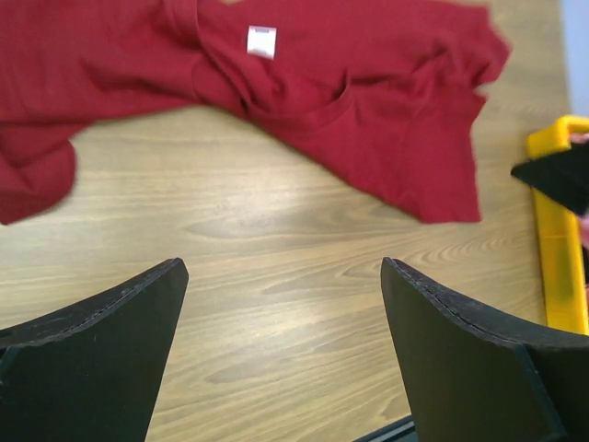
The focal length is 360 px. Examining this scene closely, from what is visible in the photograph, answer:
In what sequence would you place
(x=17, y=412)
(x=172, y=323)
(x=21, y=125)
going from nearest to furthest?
(x=17, y=412), (x=172, y=323), (x=21, y=125)

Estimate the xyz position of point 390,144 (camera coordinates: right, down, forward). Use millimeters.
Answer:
(116, -102, 445)

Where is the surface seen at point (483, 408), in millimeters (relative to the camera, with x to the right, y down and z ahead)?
(37, 36, 70)

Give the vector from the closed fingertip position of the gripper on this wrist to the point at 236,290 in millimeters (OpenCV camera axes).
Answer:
(-51, 44, 190)

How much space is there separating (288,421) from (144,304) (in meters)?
0.302

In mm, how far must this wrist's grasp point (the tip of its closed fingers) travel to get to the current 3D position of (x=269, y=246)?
211

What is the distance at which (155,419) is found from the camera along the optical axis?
11.70 inches

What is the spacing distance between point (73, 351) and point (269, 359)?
0.295 m

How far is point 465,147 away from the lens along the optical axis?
0.520m

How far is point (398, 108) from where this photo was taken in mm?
458

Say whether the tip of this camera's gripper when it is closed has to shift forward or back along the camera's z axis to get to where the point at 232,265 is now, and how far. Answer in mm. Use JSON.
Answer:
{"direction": "forward", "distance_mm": 189}

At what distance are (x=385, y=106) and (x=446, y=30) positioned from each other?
19.3cm

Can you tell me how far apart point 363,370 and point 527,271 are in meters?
0.359

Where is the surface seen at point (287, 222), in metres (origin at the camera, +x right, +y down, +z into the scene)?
(-0.010, -0.004, 0.371)

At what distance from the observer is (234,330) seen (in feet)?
1.101

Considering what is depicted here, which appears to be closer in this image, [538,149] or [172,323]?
[172,323]

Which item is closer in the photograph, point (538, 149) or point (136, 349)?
point (136, 349)

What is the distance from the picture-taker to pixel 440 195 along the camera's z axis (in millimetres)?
486

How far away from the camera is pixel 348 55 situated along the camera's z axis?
0.421 m

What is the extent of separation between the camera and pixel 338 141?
40.3 centimetres

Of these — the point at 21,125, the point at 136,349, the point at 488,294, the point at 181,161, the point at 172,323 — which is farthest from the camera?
the point at 488,294

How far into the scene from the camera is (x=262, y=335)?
34.9cm

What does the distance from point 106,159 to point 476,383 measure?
0.305m

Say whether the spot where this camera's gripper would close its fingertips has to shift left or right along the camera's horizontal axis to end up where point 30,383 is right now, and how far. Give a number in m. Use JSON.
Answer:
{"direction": "left", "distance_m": 0.041}

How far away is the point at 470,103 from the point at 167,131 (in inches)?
17.43

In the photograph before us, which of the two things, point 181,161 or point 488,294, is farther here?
point 488,294

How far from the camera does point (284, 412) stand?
0.355m
